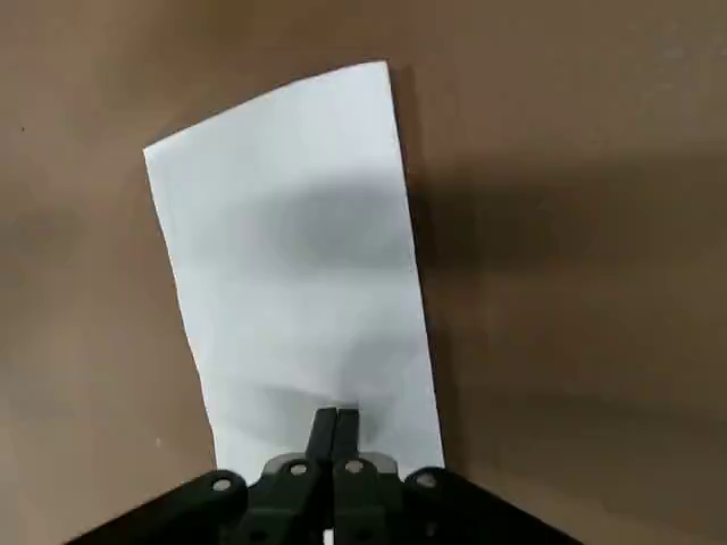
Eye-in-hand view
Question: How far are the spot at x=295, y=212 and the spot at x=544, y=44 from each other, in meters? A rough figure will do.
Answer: 0.10 meters

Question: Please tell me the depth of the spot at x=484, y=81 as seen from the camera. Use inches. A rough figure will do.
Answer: 5 inches

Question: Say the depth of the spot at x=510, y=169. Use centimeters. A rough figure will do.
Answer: 12 centimeters

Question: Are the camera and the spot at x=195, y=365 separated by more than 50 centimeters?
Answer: nope

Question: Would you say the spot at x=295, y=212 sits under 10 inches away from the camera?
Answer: yep

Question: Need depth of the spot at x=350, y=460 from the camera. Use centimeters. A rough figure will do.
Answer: 11 centimeters

